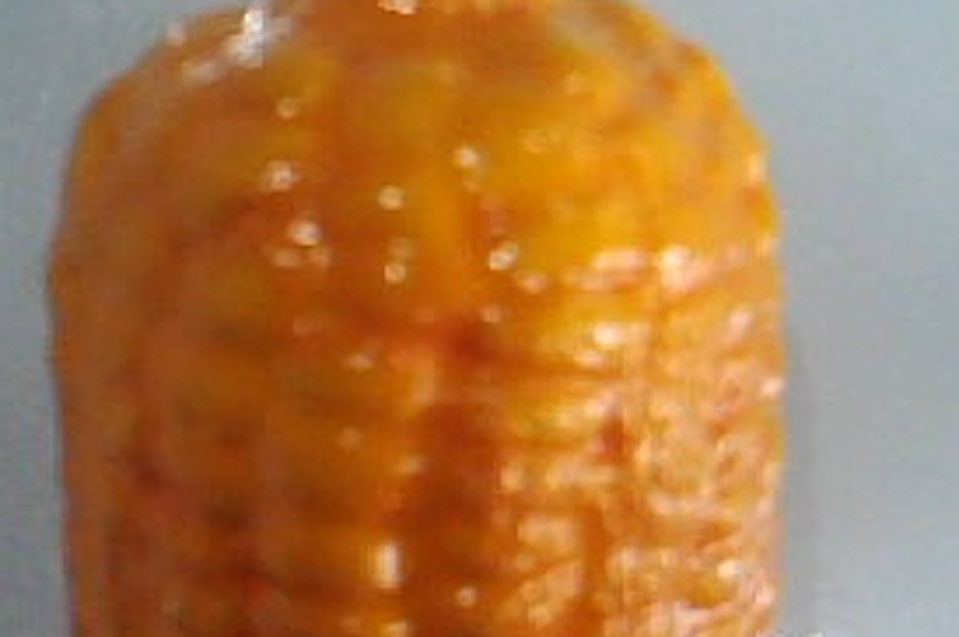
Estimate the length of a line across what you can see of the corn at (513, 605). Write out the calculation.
Real size ≈ 4.2 cm
Opposite edges: (75, 605), (771, 605)
Size in the image = 771 − 75 = 696 px
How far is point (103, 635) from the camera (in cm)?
10.1
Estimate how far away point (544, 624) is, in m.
0.092
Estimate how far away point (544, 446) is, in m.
0.089
